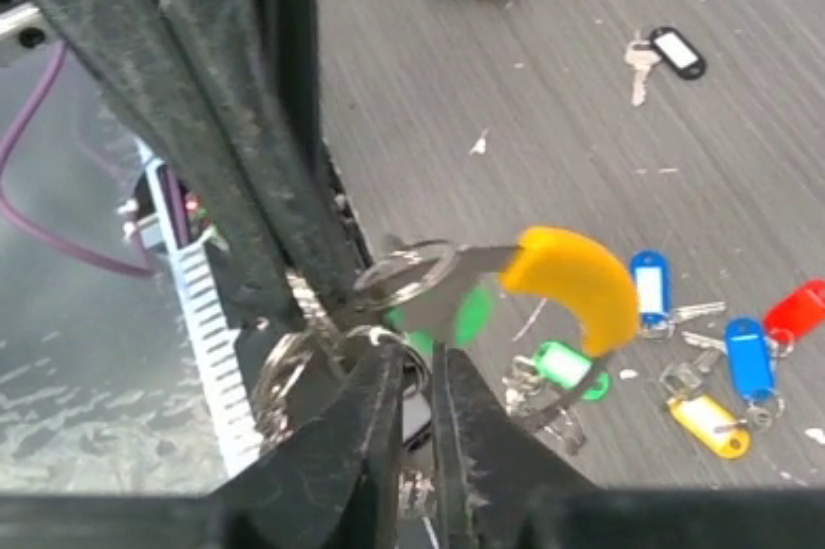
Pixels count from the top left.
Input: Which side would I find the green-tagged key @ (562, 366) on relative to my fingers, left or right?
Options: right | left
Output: right
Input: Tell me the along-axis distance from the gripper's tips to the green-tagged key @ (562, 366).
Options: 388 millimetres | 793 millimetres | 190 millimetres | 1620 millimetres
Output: 190 millimetres
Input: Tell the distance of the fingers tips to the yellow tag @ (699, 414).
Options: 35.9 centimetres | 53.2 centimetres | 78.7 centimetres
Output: 35.9 centimetres
